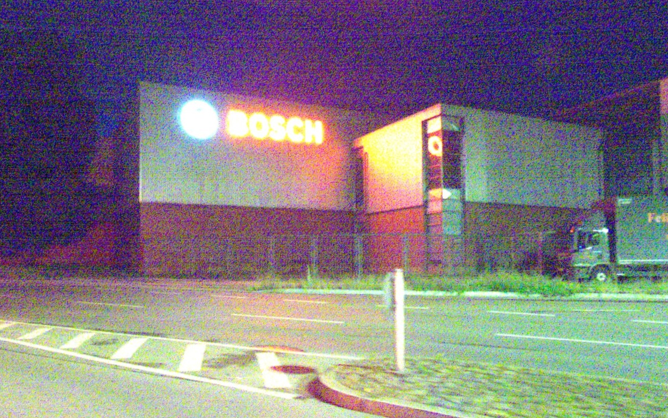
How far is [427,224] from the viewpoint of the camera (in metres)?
31.6

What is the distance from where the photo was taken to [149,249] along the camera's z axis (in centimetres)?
3182

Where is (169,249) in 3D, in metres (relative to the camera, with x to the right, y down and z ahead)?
(-10.22, 2.43, 32.39)

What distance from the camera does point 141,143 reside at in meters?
32.2

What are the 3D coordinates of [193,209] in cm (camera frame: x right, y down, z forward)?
(-895, 1, 3335)

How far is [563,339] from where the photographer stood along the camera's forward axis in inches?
344

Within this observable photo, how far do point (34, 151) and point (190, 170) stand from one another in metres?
11.3

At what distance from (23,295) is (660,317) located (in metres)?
18.6

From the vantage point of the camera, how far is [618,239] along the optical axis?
23.2 meters

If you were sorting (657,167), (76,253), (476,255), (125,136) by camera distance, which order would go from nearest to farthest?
(476,255)
(657,167)
(125,136)
(76,253)

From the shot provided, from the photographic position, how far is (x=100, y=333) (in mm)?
9373

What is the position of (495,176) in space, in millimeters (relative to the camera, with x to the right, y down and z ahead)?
(9518, -1855, 32182)

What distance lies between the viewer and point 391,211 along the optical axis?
3447cm

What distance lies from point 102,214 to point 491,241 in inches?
1289

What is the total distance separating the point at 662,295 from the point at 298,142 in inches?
973

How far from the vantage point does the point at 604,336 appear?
9.06 m

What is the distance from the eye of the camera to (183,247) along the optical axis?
1292 inches

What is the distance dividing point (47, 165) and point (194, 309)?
87.9 ft

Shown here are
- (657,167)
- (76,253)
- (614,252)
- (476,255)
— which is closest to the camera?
(614,252)

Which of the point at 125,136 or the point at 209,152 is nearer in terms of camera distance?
the point at 209,152

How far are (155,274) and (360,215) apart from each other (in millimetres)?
14672

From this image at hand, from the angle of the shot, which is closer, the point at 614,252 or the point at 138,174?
the point at 614,252

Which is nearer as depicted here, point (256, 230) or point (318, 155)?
point (256, 230)
